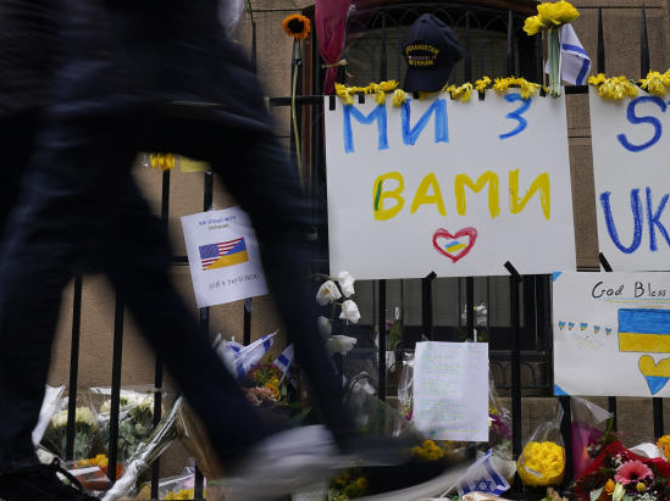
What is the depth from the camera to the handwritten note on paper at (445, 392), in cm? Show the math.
Opposite edges: (450, 341), (450, 441)
Actual size parallel to the image plane: about 37.8 cm
Size in pixels = 441 - 341 = 100 px
Focal length: about 1020 px
Distance from the camera = focal length * actual size / size in pixels = 1020 * 37.8 / 100 = 385.6 cm
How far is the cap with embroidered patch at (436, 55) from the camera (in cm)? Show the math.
Opposite edges: (430, 13), (430, 93)
Actual size parallel to the image plane: about 34.8 cm
Size in pixels = 93 - 13 = 80 px
Distance from the camera = focal length * actual size / size in pixels = 1020 * 34.8 / 80 = 443.7 cm
